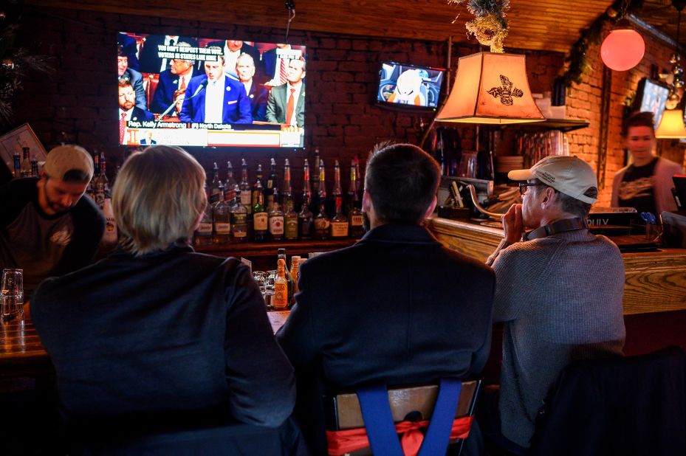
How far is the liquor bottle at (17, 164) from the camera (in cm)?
330.3
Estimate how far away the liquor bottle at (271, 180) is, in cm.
400.8
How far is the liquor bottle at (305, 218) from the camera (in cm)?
410.5
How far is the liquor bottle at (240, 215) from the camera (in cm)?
385.4
